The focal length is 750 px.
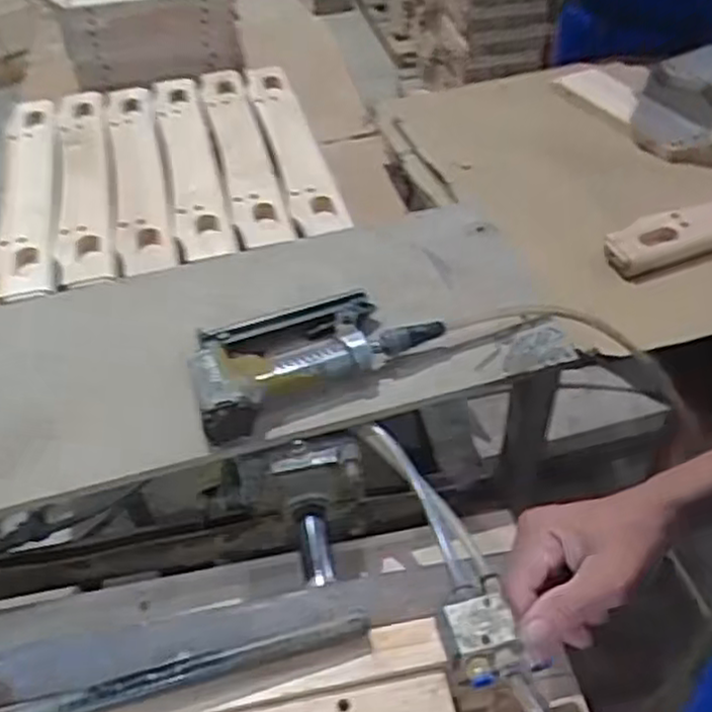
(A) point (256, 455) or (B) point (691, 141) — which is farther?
(B) point (691, 141)

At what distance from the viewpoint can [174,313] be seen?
812mm

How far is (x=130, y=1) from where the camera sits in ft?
4.278

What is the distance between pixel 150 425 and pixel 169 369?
8.4 centimetres

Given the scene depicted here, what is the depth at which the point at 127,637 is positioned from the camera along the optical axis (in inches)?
23.59

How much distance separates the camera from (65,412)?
0.711 meters

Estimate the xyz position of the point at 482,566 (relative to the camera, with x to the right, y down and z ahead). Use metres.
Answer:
(0.106, 0.175, 0.624)

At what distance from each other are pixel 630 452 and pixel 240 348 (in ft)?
4.203

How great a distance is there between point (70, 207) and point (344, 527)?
0.586m

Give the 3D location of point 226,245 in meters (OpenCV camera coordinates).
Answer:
(-0.163, -0.139, 0.943)

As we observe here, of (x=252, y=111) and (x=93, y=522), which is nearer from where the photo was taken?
(x=93, y=522)

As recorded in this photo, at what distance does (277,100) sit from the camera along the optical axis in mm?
1172

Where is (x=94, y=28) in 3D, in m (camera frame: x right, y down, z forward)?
(-0.476, -0.595, 1.365)

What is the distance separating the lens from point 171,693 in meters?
0.568

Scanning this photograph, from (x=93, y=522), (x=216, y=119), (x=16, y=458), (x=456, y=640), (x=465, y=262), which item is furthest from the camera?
(x=216, y=119)

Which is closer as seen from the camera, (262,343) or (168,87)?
(262,343)

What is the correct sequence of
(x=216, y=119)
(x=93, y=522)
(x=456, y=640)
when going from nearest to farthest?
(x=456, y=640) → (x=93, y=522) → (x=216, y=119)

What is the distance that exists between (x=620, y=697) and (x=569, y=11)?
1111mm

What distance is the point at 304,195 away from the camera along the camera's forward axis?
0.977 m

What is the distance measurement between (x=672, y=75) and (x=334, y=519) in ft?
3.407

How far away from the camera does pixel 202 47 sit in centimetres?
137.2

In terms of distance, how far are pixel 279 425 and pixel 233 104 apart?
68.8 cm

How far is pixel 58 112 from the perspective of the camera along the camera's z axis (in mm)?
1247
